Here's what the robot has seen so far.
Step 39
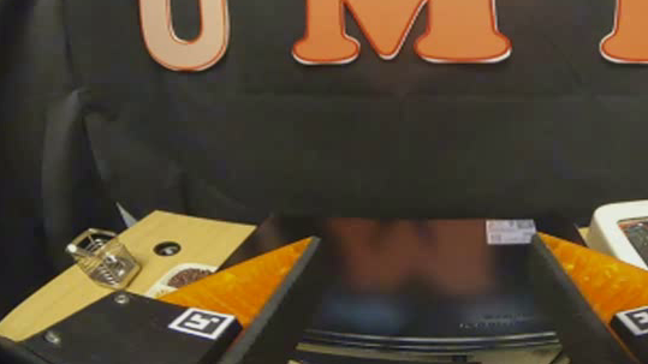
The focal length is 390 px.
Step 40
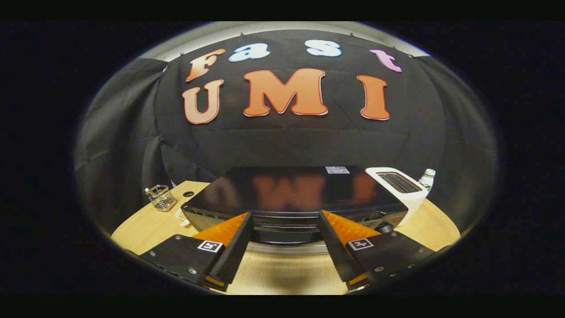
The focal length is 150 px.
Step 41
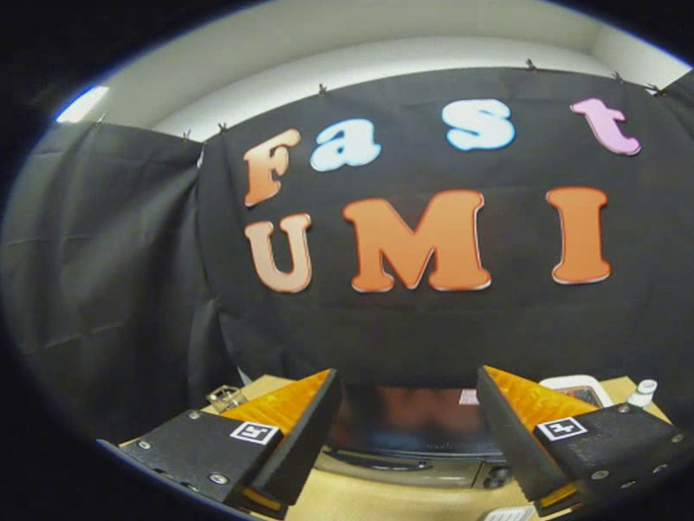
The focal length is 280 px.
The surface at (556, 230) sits 48.2 cm from the camera.
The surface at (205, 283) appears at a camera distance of 107.7 cm.
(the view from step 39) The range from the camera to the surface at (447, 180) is 61.4 cm.
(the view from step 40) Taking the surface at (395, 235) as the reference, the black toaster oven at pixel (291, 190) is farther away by 18.4 cm.
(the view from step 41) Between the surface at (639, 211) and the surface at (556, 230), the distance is 24.6 cm.
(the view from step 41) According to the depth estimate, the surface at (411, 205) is 63.3 cm from the camera.
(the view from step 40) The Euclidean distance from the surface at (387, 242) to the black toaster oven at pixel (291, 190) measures 19.5 cm.
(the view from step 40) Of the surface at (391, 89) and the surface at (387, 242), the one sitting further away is the surface at (391, 89).
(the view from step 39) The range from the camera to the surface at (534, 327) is 23.8 cm.
